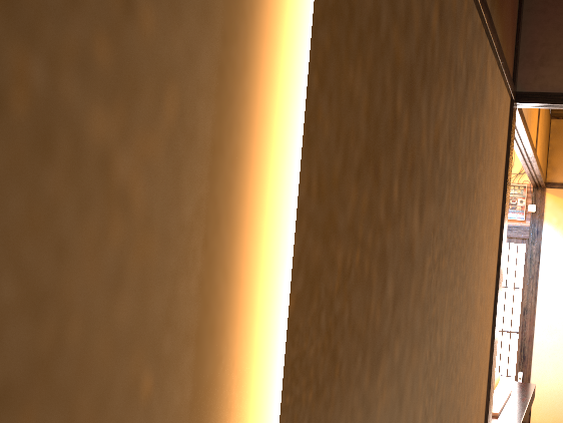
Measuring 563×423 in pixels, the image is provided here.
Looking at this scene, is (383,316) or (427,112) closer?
(383,316)

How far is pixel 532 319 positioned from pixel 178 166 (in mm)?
6992

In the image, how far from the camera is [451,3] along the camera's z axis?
205 cm

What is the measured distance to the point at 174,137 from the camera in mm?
866

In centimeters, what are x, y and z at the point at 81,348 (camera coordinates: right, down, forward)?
(-16, 11, 72)

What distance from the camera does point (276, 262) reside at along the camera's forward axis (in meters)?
1.20

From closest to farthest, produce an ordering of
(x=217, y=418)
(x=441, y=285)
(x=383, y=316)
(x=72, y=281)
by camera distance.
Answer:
1. (x=72, y=281)
2. (x=217, y=418)
3. (x=383, y=316)
4. (x=441, y=285)

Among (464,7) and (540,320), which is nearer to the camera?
(464,7)

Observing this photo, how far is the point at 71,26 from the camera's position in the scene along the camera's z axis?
679 mm

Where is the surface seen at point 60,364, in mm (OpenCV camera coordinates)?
(-171, 118, 691)

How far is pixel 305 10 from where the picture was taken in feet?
4.11

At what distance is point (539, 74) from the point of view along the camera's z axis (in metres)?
3.79

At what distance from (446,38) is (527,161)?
4107mm

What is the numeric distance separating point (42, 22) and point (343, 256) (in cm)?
71

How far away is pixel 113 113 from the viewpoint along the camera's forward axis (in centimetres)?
75

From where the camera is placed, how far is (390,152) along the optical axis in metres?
1.53

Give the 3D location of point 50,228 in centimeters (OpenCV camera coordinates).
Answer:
(-17, 1, 67)

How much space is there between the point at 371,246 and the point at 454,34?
2.88ft

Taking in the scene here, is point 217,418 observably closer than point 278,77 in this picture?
Yes

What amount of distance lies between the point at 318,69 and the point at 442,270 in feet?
3.98

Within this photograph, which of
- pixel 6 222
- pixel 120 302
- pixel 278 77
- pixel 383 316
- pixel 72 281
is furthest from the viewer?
pixel 383 316

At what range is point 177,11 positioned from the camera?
0.85m

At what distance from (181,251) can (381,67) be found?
0.64 m
